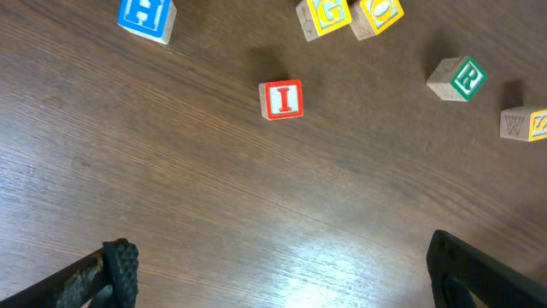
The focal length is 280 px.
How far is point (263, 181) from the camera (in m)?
0.268
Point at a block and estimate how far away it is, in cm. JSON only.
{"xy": [458, 77], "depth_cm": 25.1}
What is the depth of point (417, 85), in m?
0.277
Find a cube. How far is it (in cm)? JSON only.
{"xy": [282, 99], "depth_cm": 22.3}
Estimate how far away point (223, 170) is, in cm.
25.8
